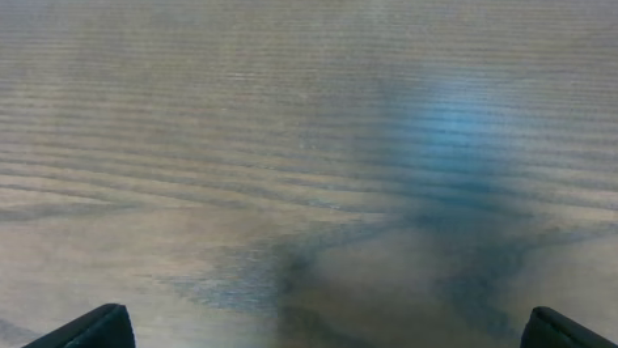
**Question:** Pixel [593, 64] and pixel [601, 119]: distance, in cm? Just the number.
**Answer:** 3

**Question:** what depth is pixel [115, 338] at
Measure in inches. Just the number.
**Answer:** 4

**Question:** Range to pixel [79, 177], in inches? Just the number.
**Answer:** 9

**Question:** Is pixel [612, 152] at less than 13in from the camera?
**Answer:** yes

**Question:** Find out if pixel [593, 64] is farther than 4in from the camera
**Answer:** yes

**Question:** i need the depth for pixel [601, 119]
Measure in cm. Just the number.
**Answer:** 20

